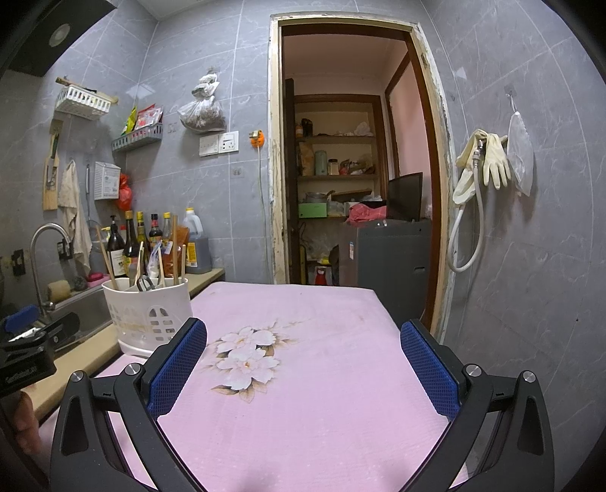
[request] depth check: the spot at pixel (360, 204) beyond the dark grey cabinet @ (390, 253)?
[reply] Yes
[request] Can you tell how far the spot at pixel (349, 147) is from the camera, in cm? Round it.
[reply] Roughly 207 centimeters.
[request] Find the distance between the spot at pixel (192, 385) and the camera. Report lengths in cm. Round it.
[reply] 26 centimeters or so.
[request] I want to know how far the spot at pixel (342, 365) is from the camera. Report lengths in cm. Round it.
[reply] About 31 centimeters from the camera.
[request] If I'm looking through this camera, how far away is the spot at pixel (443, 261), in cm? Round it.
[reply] 87 centimeters from the camera.
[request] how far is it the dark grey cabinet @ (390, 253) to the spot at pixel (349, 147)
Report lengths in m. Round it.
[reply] Looks like 1.32 meters.
